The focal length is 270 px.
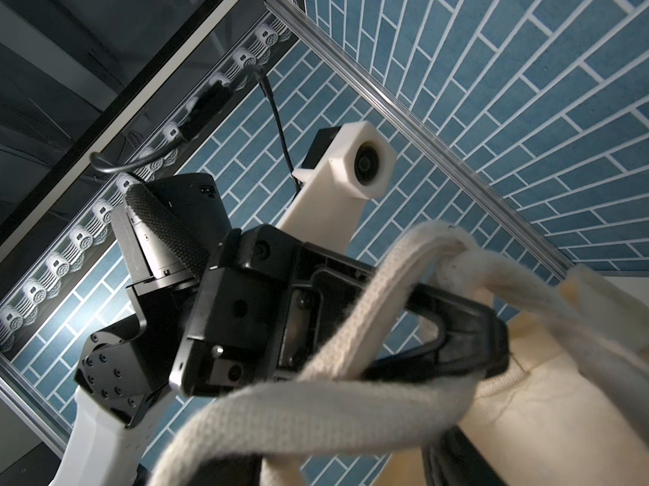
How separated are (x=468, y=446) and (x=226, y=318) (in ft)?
0.28

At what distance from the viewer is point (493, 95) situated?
447mm

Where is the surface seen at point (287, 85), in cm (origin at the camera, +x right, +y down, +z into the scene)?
(-8.7, -35.8, 68.7)

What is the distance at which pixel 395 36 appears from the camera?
20.17 inches

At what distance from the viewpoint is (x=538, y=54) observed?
0.35 m

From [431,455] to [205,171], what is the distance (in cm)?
70.8

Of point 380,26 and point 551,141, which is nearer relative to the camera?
point 551,141

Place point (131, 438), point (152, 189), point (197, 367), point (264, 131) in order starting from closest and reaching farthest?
point (197, 367) → point (152, 189) → point (131, 438) → point (264, 131)

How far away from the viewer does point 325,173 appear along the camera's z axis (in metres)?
0.15

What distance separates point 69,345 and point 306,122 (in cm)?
74.2

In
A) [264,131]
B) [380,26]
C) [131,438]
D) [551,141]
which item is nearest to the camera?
[131,438]

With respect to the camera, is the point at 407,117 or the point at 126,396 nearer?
the point at 126,396

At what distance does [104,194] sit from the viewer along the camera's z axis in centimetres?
68.6

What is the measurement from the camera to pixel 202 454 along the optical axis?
0.06 metres

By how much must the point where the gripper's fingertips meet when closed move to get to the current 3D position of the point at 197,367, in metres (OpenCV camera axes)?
(-0.050, -0.011, 0.010)

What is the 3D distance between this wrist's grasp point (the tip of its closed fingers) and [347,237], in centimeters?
8.9

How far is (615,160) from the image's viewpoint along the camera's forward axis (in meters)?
0.37

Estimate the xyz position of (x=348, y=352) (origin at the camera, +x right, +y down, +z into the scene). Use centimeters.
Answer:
(0.7, 3.0, 7.9)

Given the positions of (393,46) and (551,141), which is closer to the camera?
(551,141)

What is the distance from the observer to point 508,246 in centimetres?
63.4

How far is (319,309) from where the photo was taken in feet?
0.35

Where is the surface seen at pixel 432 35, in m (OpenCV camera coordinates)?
(0.178, -0.318, 0.452)

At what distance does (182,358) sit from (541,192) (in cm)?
64.3

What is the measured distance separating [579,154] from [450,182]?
260 millimetres

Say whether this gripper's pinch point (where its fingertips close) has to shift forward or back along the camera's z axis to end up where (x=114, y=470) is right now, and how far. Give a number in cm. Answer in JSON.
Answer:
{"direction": "forward", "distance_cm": 12.8}

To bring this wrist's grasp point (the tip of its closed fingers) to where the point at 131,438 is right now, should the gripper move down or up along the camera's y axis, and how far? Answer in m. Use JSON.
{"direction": "down", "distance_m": 0.091}

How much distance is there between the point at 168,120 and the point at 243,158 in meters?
0.20
